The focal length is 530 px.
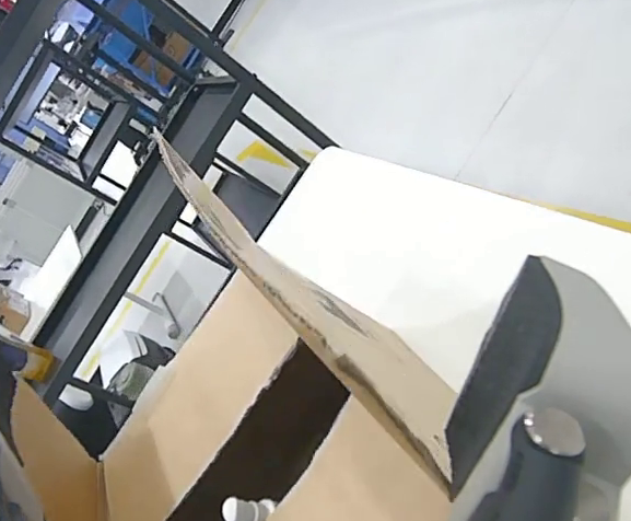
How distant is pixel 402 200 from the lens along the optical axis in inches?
22.49

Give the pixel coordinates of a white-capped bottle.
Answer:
(249,508)

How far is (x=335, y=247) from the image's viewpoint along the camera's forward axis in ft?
2.071

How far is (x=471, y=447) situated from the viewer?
8.4 centimetres

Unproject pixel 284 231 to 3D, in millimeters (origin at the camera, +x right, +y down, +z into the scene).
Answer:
(-45, -34, 745)

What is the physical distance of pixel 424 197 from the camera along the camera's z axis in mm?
546

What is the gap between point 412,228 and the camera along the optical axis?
54.0 centimetres

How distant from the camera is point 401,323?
487 mm

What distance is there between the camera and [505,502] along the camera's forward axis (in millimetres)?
66

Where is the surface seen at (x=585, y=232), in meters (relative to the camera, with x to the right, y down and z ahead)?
(0.191, -0.017, 0.384)

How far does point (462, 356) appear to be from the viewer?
1.371 ft
